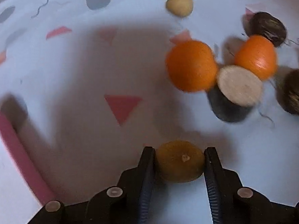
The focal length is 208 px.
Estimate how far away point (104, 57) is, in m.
0.164
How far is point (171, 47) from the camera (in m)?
0.181
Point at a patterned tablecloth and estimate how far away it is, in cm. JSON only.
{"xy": [79, 71], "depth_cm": 15.2}
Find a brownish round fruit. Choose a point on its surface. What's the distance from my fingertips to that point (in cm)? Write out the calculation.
Where the fingertips would meet: at (177, 151), depth ≈ 13.1 cm
Brownish round fruit: at (179, 161), depth ≈ 10.8 cm
Ahead = object depth - fingertip depth = 10.8 - 13.1 = -2.3 cm
Right of the fingertips ≈ 0.1 cm
Down from the fingertips ≈ -0.1 cm
Total distance = sqrt(ahead^2 + right^2 + down^2) = sqrt((-2.3)^2 + 0.1^2 + (-0.1)^2) = 2.3 cm
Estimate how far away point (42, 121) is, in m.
0.128
